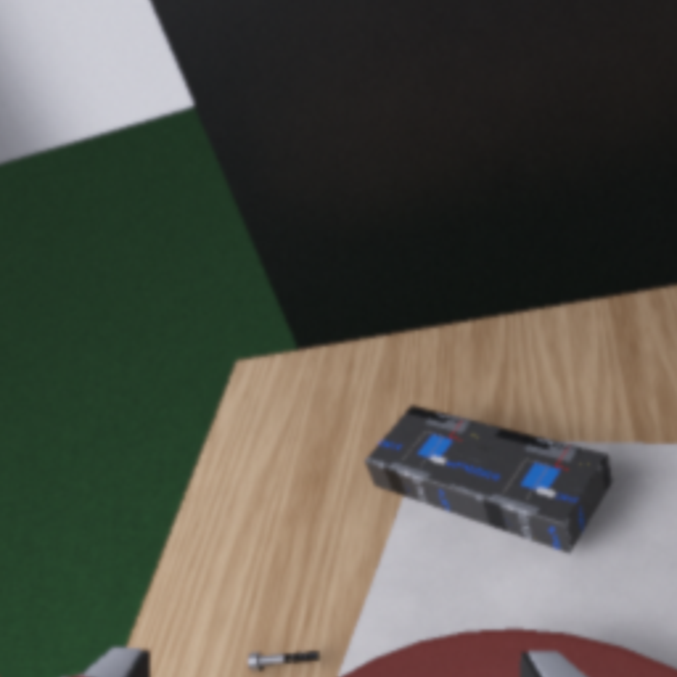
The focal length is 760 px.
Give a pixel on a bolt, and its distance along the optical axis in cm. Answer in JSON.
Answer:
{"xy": [278, 659], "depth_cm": 34.4}

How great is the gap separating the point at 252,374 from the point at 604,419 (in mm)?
252

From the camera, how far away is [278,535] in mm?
417

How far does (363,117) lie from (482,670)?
1.394 feet

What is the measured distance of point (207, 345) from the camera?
243.3 cm

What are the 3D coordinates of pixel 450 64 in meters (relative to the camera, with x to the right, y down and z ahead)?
(0.080, -0.194, 0.565)

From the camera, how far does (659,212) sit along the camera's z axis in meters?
0.61

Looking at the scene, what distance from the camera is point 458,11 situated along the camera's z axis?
0.54 m

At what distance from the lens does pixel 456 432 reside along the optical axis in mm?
408

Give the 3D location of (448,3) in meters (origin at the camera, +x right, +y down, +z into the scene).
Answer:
(0.074, -0.226, 0.542)

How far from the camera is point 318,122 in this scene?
23.78 inches

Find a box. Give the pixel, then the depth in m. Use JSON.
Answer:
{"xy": [493, 474], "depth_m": 0.375}

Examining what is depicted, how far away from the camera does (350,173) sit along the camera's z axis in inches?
24.60

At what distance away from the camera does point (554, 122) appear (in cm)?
57.9
